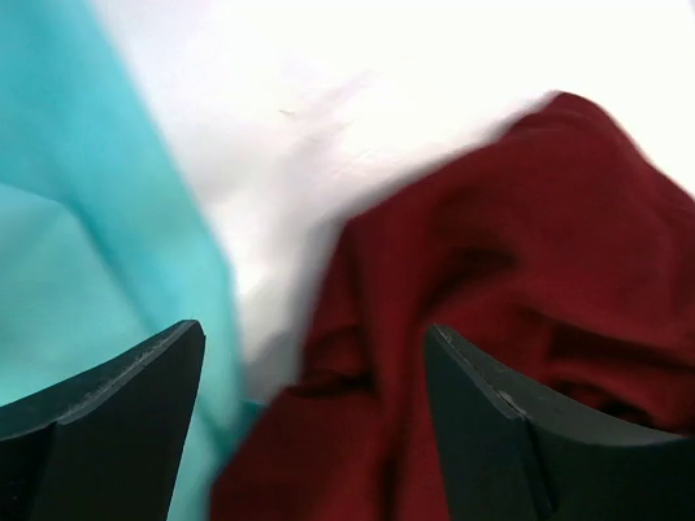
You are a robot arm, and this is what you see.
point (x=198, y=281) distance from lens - 19.7 cm
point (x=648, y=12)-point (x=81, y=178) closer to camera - point (x=81, y=178)
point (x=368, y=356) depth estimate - 19.7 cm
